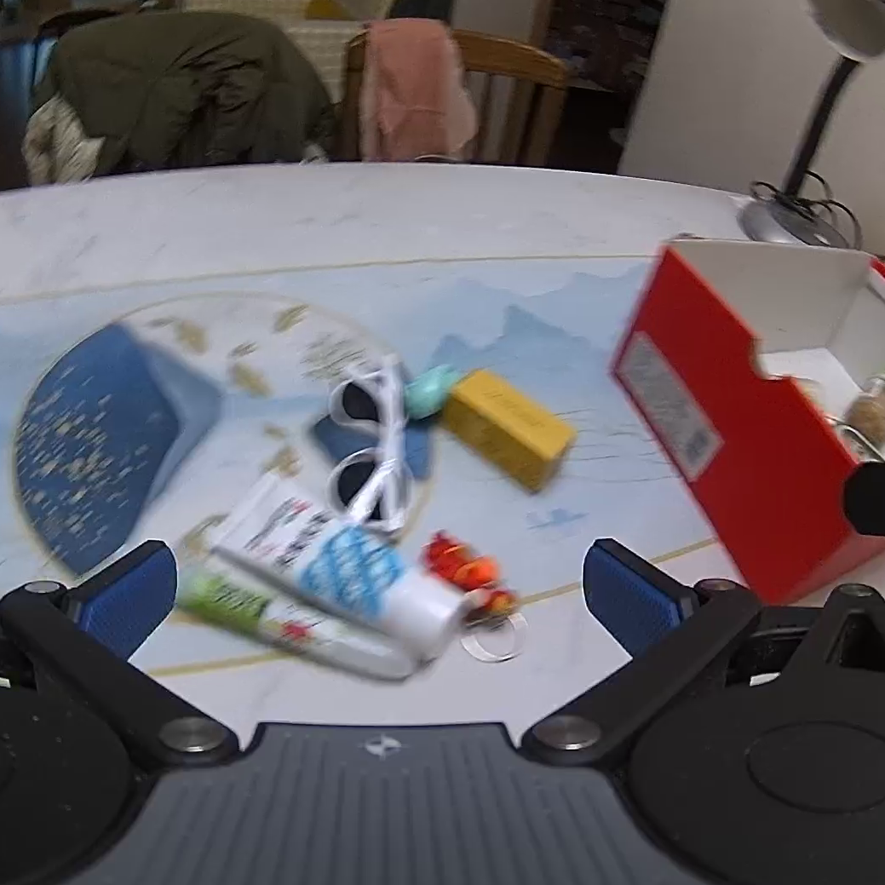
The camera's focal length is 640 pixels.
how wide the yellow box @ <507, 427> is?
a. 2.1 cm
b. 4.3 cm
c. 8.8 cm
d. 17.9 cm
b
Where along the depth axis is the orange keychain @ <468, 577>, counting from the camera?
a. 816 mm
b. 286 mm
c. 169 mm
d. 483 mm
b
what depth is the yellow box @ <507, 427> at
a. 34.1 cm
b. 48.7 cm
a
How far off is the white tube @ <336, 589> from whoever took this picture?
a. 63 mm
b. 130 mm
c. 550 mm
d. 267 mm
d
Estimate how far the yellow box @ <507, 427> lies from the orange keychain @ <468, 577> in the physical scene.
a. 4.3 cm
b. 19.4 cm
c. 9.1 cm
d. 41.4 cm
c
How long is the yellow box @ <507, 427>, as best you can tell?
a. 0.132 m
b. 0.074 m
b
